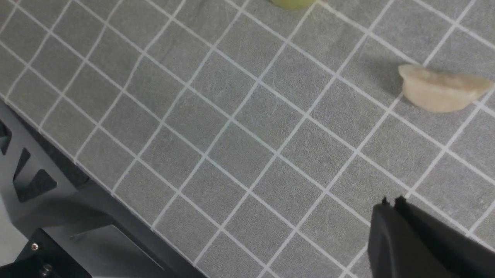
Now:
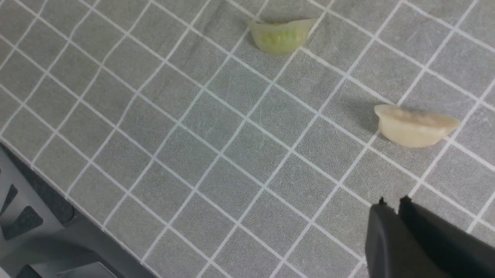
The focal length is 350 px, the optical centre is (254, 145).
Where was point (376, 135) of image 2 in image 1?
[398, 98]
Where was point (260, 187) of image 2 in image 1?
[273, 154]
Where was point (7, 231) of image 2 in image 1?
[21, 193]
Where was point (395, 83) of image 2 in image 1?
[422, 41]
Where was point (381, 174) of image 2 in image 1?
[403, 141]
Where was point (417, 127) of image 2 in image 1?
[446, 90]
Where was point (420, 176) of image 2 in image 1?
[444, 143]
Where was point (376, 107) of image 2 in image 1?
[400, 67]
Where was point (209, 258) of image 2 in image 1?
[219, 226]
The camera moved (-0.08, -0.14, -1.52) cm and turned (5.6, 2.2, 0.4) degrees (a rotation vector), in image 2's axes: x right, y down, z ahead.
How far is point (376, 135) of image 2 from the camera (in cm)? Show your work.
Match in image 1: (398, 98)
Lens distortion: small
Corrected for the turn = (398, 98) rotated by (-5.6, -2.2, -0.4) degrees = (381, 132)
Disparity in x = 381 - 376 = 5 px, too small to triangulate
Estimated depth ≈ 28.9 cm
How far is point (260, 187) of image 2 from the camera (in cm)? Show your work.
Match in image 1: (273, 154)
Lens distortion: small
Corrected for the turn = (273, 154) rotated by (-5.6, -2.2, -0.4) degrees = (260, 188)
Disparity in y = 188 - 187 = 1 px, too small to triangulate
Estimated depth ≈ 30.0 cm
